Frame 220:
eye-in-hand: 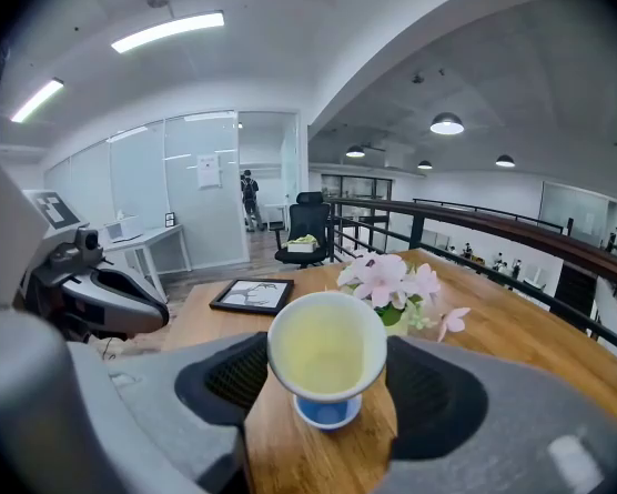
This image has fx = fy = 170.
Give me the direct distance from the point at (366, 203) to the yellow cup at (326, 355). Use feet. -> 4.7 feet.
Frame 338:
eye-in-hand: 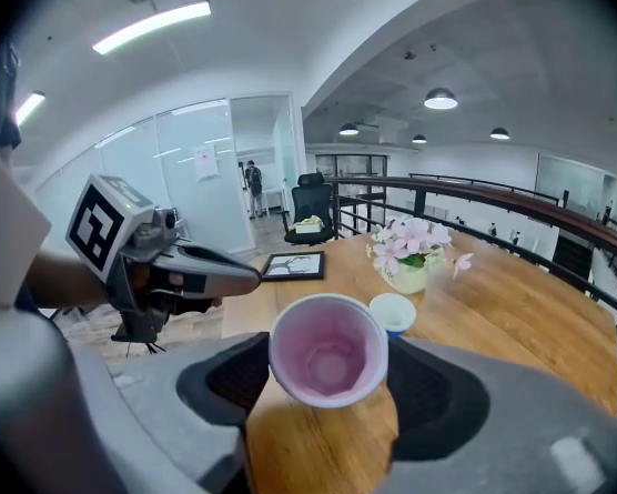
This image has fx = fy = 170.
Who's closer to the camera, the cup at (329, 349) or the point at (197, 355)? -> The point at (197, 355).
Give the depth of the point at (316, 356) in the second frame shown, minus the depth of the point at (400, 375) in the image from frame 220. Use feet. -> 0.1 feet.
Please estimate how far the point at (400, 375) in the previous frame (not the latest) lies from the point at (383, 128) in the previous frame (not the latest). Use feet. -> 18.7 feet.
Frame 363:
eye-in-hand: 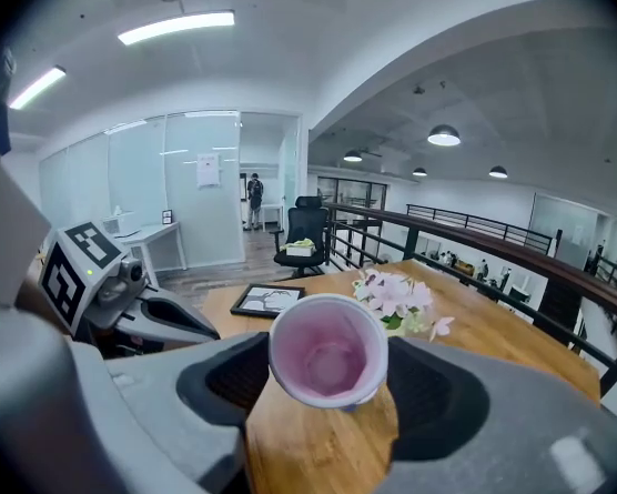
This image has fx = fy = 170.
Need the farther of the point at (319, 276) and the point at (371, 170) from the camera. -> The point at (371, 170).
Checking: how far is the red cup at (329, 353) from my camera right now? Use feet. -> 0.3 feet.
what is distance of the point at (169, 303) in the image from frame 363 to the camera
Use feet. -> 0.5 feet.
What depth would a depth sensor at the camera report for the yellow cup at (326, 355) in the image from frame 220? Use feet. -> 0.3 feet.
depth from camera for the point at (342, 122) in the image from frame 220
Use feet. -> 13.4 feet.
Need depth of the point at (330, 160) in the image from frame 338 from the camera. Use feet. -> 17.6 feet.
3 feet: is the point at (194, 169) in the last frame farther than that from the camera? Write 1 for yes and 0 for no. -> 1
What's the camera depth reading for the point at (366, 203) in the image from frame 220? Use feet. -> 4.5 feet.
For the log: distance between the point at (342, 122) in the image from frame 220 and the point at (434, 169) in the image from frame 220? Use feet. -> 11.6 feet.
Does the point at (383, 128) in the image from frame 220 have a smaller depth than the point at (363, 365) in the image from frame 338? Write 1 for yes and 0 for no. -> 0
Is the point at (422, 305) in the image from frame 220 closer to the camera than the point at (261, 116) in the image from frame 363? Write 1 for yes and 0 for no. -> 1
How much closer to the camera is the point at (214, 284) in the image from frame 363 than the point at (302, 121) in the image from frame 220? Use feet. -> 1.0 feet.
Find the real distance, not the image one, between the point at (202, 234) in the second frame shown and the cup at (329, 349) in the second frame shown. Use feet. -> 9.8 feet.
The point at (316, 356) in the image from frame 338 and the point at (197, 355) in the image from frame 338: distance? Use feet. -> 0.2 feet.
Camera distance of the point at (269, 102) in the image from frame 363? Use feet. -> 7.0 feet.
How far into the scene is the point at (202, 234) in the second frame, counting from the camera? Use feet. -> 8.3 feet.
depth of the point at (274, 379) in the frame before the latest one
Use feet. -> 0.8 feet.
